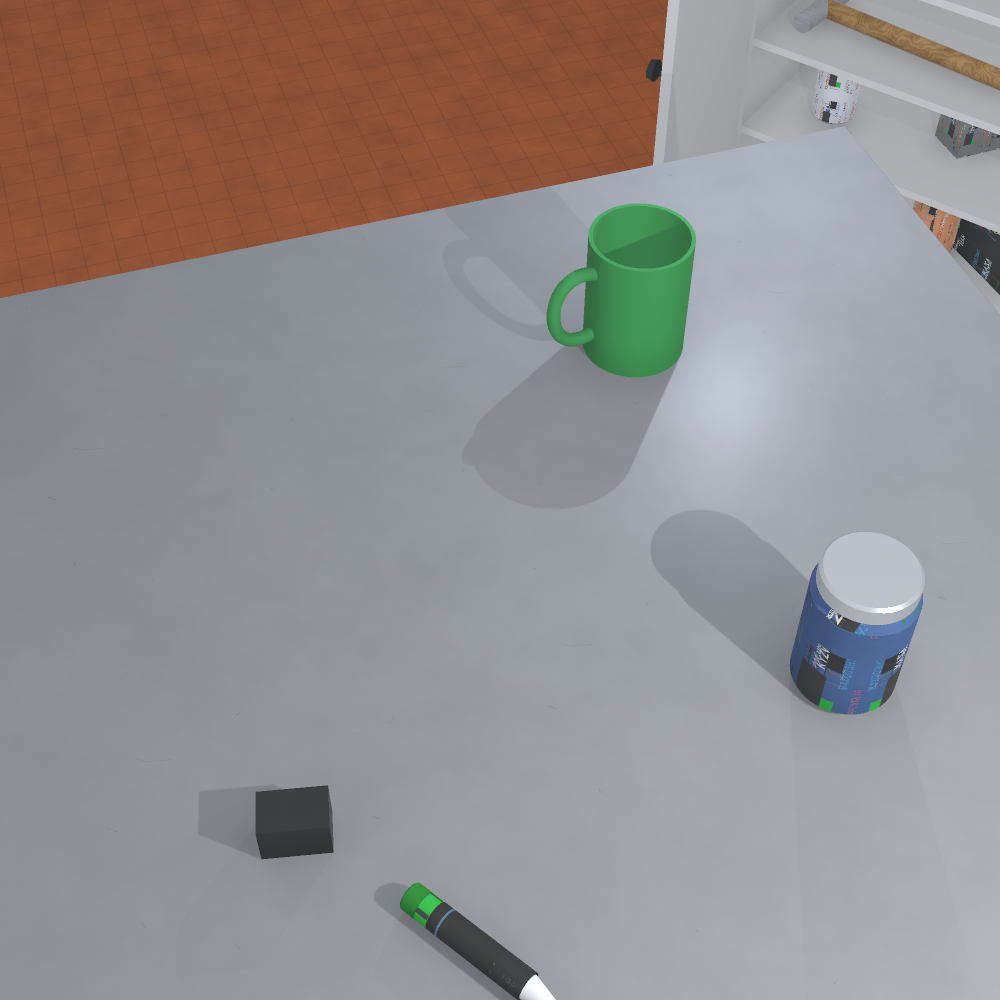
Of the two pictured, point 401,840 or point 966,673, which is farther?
point 966,673

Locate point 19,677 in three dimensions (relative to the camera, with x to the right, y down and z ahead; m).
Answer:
(-0.299, 0.111, 0.944)

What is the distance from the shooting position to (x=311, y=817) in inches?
33.34

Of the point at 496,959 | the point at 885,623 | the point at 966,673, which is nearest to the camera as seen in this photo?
the point at 496,959

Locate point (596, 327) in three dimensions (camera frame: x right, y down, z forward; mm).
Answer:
(70, -126, 1106)

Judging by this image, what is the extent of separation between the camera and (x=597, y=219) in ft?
3.560

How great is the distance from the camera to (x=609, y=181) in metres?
1.280

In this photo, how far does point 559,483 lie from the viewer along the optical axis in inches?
41.45

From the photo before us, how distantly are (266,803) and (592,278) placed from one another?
439mm

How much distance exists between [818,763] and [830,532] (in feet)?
0.602

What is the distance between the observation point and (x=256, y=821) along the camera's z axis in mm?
845

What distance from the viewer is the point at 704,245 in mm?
1225

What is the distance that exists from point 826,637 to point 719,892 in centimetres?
15.8

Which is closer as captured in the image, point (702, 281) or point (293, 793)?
point (293, 793)

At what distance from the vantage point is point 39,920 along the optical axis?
0.837 m

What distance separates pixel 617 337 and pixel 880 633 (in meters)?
0.333

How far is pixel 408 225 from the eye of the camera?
1.241m
